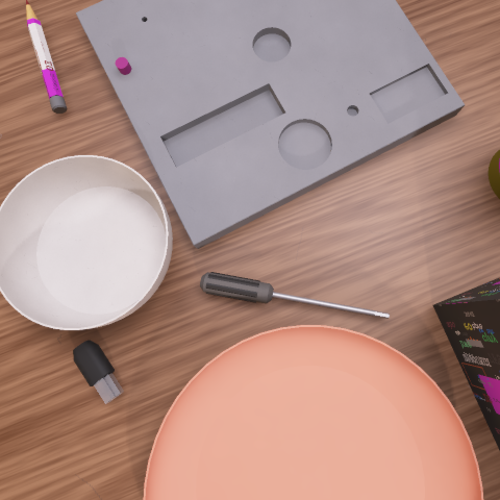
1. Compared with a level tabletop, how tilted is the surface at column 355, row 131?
0 degrees.
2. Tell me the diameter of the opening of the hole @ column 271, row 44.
3 centimetres.
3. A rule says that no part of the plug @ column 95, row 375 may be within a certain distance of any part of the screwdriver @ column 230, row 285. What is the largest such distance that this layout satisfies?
8 centimetres.
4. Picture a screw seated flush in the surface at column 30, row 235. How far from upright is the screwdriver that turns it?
61 degrees.
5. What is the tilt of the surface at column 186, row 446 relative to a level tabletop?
23 degrees.
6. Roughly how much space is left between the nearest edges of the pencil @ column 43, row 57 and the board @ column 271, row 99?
3 centimetres.
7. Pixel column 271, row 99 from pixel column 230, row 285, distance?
14 centimetres.
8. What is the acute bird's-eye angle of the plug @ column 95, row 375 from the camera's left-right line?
54 degrees.
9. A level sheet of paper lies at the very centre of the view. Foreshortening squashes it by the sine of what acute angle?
80 degrees.
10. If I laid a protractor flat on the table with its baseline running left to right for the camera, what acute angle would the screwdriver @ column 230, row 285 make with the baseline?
11 degrees.
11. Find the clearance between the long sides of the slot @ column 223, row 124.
3 centimetres.
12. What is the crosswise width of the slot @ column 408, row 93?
3 centimetres.
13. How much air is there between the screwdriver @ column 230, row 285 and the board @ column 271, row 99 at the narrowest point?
2 centimetres.
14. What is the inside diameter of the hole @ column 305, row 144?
4 centimetres.
